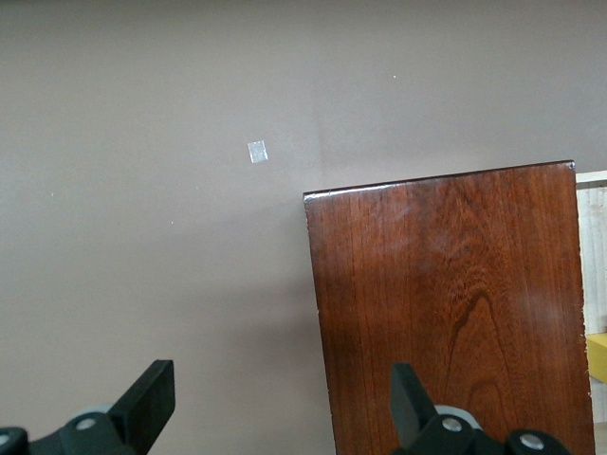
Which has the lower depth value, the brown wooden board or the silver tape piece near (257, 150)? The brown wooden board
